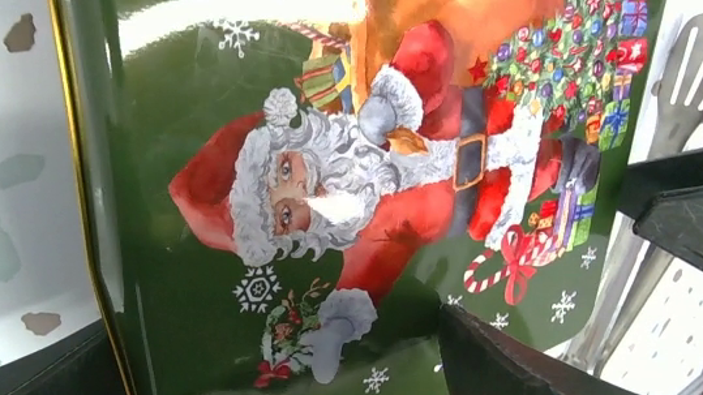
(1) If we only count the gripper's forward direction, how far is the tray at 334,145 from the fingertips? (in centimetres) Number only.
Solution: 0.5
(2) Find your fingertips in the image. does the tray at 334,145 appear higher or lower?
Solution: higher
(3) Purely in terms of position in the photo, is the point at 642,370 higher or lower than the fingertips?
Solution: lower
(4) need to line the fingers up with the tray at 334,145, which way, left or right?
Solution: right
